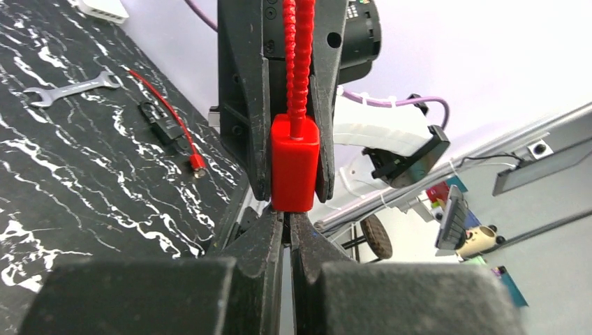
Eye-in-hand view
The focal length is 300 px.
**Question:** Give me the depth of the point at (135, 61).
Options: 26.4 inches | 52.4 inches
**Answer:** 26.4 inches

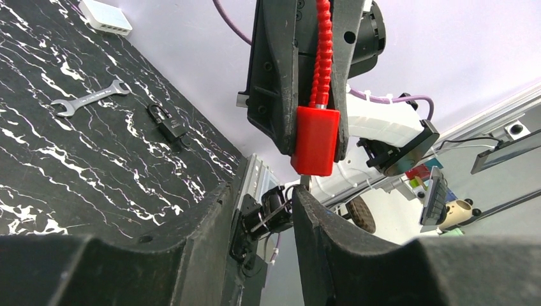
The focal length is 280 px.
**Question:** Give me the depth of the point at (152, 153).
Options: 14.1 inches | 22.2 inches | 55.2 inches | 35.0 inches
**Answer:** 22.2 inches

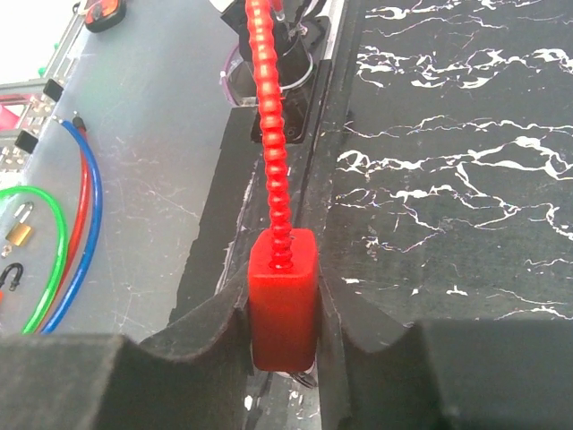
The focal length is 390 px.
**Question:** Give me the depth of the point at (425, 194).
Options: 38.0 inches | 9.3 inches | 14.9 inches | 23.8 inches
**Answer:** 14.9 inches

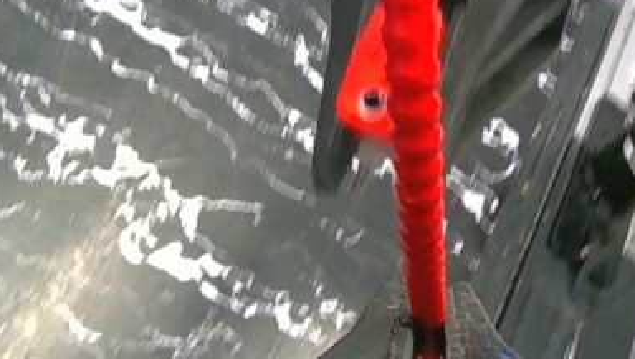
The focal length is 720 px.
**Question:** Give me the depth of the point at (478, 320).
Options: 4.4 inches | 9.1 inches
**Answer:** 4.4 inches

